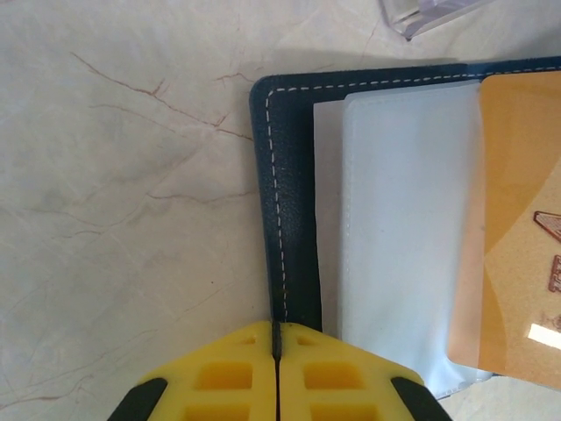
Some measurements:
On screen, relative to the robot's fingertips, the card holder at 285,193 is higher.
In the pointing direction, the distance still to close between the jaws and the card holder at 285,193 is 1 centimetre.
